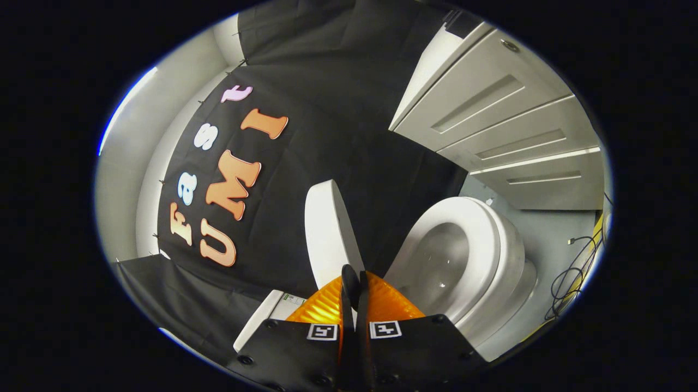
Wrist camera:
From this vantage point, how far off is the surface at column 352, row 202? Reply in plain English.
From the lens, the surface at column 352, row 202 is about 39.4 in away.
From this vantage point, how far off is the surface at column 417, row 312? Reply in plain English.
From the lens, the surface at column 417, row 312 is about 3.3 in away.
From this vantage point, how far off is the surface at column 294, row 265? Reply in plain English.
From the lens, the surface at column 294, row 265 is about 40.3 in away.
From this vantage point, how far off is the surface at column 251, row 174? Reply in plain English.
From the lens, the surface at column 251, row 174 is about 36.0 in away.
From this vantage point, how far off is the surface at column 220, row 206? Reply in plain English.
From the lens, the surface at column 220, row 206 is about 35.8 in away.
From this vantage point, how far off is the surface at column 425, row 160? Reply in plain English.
From the lens, the surface at column 425, row 160 is about 39.6 in away.
